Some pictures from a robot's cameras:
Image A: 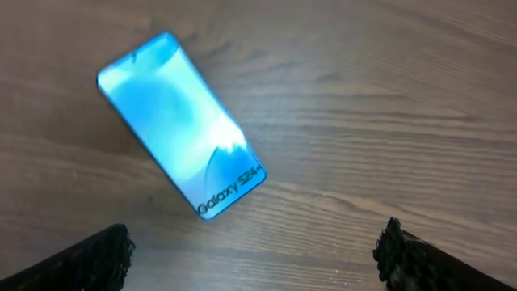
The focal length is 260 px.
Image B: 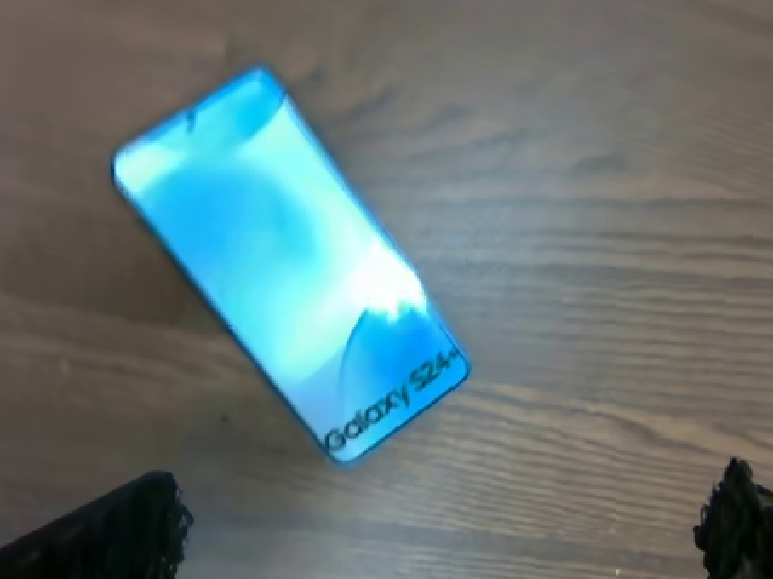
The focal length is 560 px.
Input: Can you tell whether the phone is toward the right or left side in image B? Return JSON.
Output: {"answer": "left"}
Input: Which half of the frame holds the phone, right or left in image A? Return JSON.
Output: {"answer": "left"}
